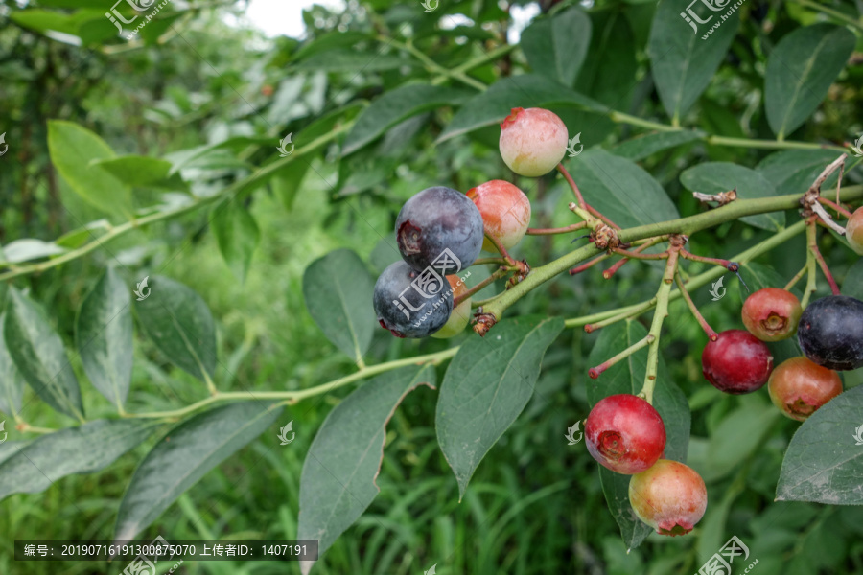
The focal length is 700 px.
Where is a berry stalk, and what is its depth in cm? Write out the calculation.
Location: (660, 318)
Opposite edges: (644, 399), (675, 236)
Size in pixels = √((675 - 644)² + (399 - 236)²) = 166 px
True size ≈ 2.9 cm
Distance from the camera = focal length × true size / size in pixels = 700 × 2.9 / 166 = 12.2 cm
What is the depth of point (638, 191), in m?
0.163
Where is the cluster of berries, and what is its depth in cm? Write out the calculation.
Location: (462, 233)
Opposite edges: (387, 329), (552, 114)
Size in pixels = √((552 - 387)² + (329 - 114)²) = 271 px
True size ≈ 4.5 cm
Distance from the camera = focal length × true size / size in pixels = 700 × 4.5 / 271 = 11.6 cm
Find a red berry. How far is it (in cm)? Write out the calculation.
Location: (668, 497)
Opposite edges: (630, 479), (703, 514)
Size in pixels = √((703 - 630)² + (514 - 479)²) = 81 px
True size ≈ 1.4 cm
Distance from the camera = focal length × true size / size in pixels = 700 × 1.4 / 81 = 12.1 cm
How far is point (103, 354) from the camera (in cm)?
19.5
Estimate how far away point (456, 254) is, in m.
0.112
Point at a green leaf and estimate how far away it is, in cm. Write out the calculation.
Location: (662, 403)
Opposite edges: (631, 321), (641, 543)
Size in pixels = √((641 - 631)² + (543 - 321)²) = 222 px
True size ≈ 4.5 cm
Distance from the camera = focal length × true size / size in pixels = 700 × 4.5 / 222 = 14.2 cm
